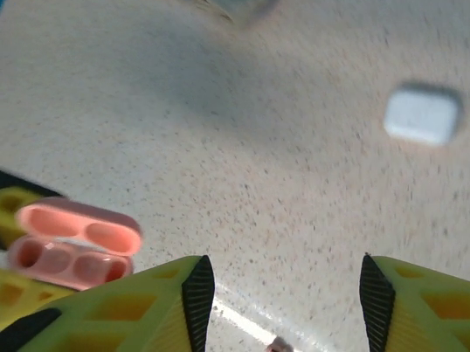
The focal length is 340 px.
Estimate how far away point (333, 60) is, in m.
0.344
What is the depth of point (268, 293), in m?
0.329
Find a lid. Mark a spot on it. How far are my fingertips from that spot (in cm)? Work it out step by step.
Where the fingertips would meet: pixel (285, 272), depth ≈ 9.3 cm
Lid: pixel (58, 218), depth ≈ 17.2 cm
Forward = object depth - fingertip depth = 17.2 - 9.3 = 7.9 cm
Right of the fingertips ≈ -11.4 cm
Down from the fingertips ≈ 0.2 cm
Straight-line distance = sqrt(forward^2 + right^2 + down^2) = sqrt(7.9^2 + (-11.4)^2 + 0.2^2) = 13.9 cm
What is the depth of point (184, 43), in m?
0.411
